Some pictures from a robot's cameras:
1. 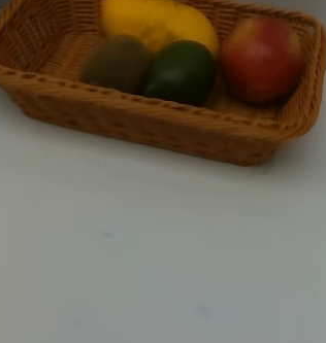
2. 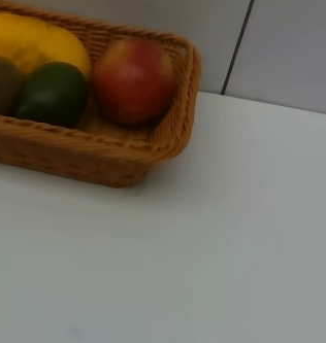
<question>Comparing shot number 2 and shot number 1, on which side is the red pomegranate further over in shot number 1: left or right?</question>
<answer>right</answer>
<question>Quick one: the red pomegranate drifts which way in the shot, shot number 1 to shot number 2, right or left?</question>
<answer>left</answer>
